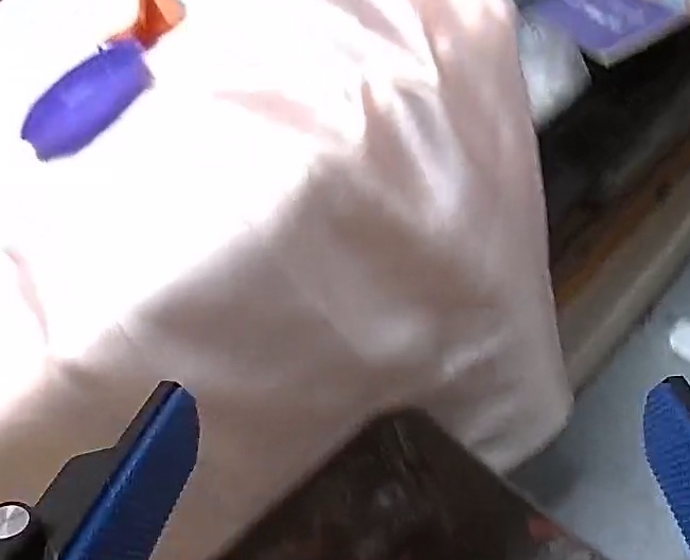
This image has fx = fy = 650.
[INFO] depth of the spot at pixel [345, 287]: 0.251 m
[INFO] range to the spot at pixel [438, 340]: 0.296 m
[INFO] more distant: the spot at pixel [306, 14] or the spot at pixel [76, 246]: the spot at pixel [306, 14]
[INFO] measured depth of the spot at pixel [5, 241]: 0.258 m
[INFO] real distance the spot at pixel [27, 290] to the spot at pixel [76, 246]: 0.026 m
[INFO] range to the spot at pixel [27, 290]: 0.229 m
[INFO] the spot at pixel [336, 73] camera distance: 0.239 m
[INFO] Euclidean distance the spot at pixel [438, 340] to the spot at pixel [345, 287]: 0.067 m
